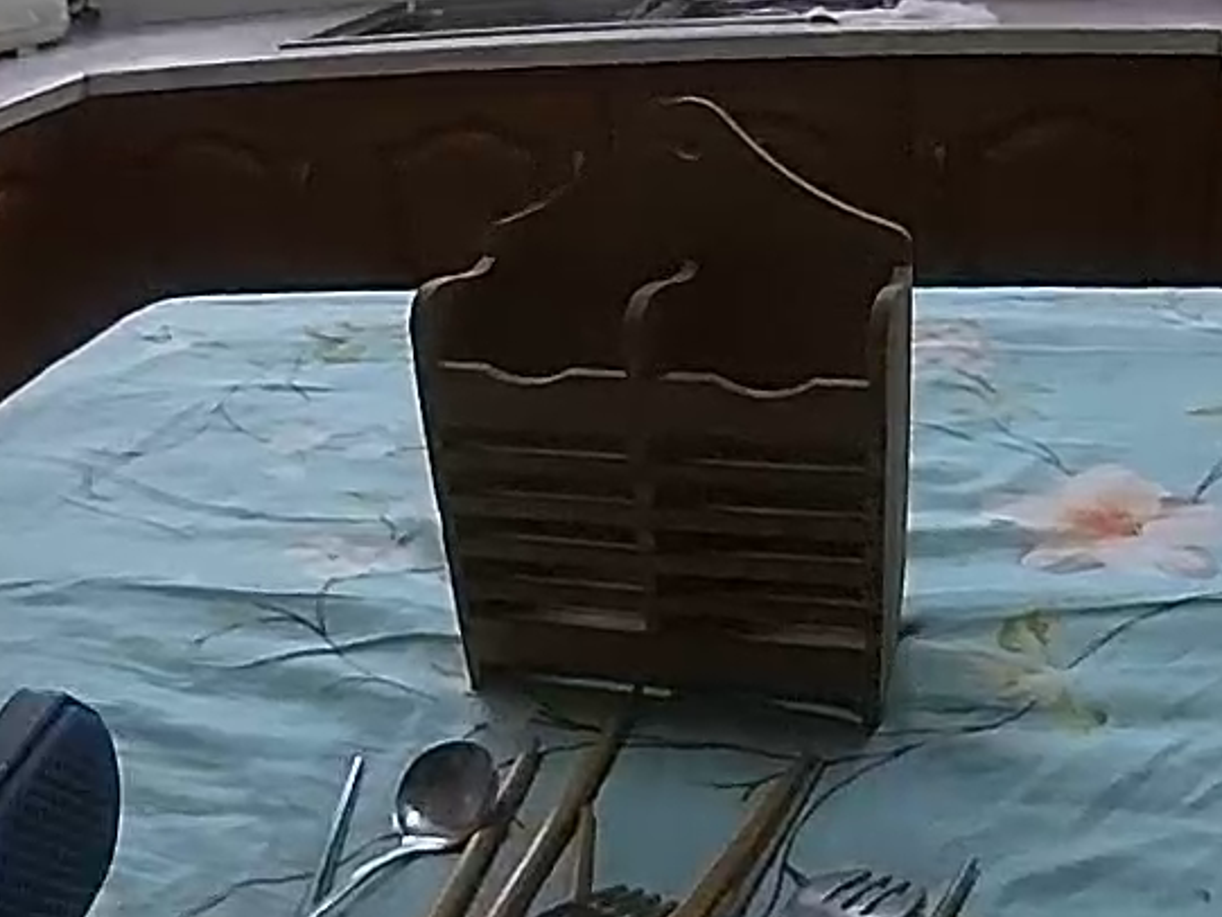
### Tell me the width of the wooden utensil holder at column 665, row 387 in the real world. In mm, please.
148 mm

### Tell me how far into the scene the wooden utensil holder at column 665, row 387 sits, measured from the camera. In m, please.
0.406 m

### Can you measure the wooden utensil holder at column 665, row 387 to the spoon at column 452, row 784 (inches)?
5.4 in

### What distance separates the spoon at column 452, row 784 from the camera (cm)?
40.0 cm

